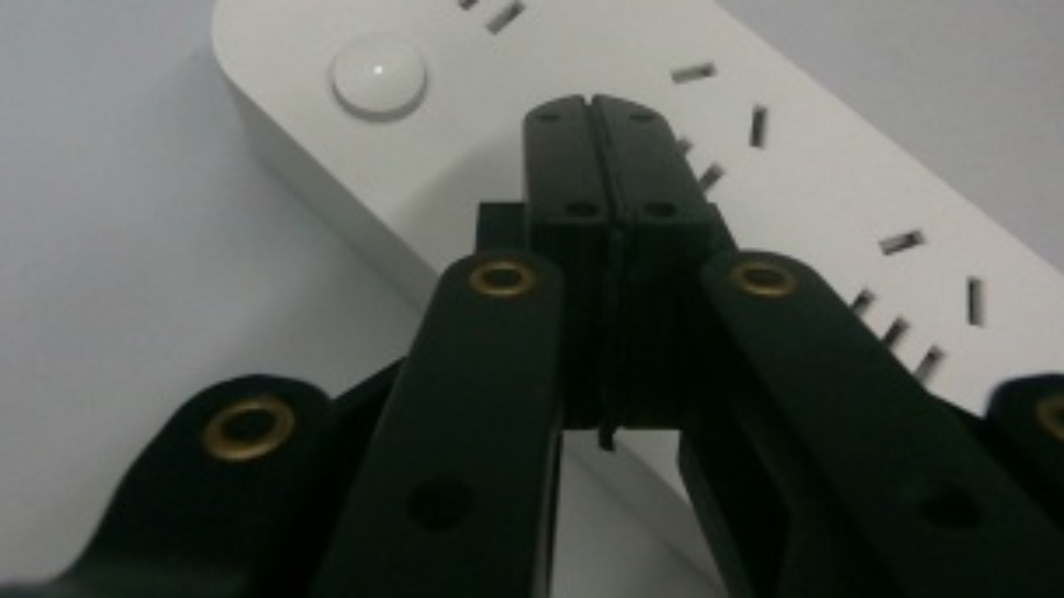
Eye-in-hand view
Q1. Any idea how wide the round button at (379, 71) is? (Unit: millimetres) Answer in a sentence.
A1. I'd say 14 mm.

